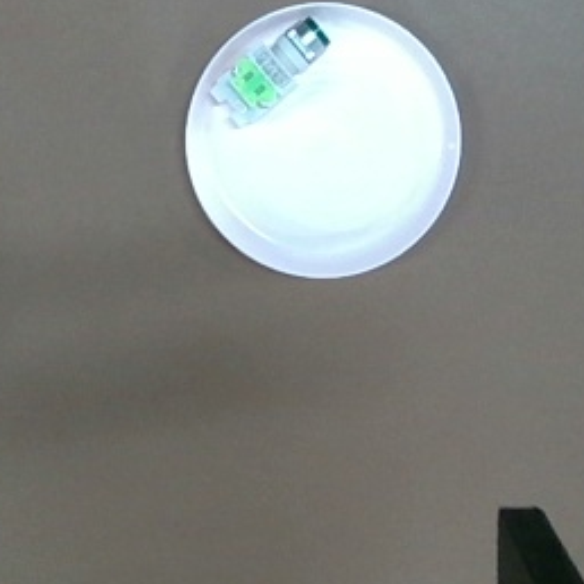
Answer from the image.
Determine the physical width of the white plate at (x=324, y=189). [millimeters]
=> That'd be about 185 millimeters.
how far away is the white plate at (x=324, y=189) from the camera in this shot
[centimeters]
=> Estimated at 60.5 centimeters.
